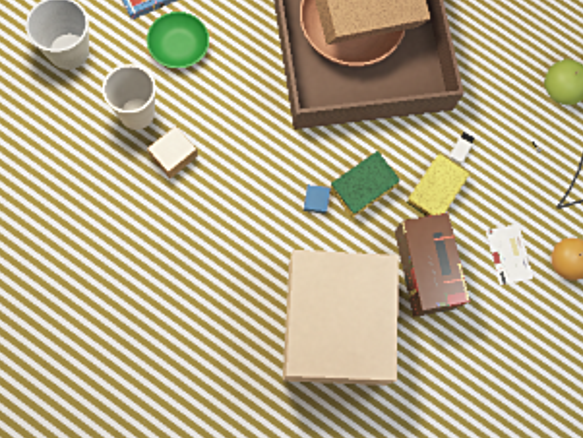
**Question:** Quick one: depth of point (398, 66), in m?
**Answer:** 1.43 m

**Question:** Please tell me the depth of point (450, 264) as seen from the camera. Measure in m.
**Answer:** 1.29 m

**Question:** Depth to point (467, 163), please. Measure in m.
**Answer:** 1.41 m

**Question:** Could you tell me how far apart point (345, 68) and point (398, 66) really are, in m?
**Answer:** 0.09 m

**Question:** Find out if point (322, 59) is farther than 3 m from the camera
**Answer:** nope

**Question:** How far off is point (345, 68) from whoever took this picture, in m?
**Answer:** 1.43 m

**Question:** Depth reading at point (219, 285), in m?
**Answer:** 1.34 m

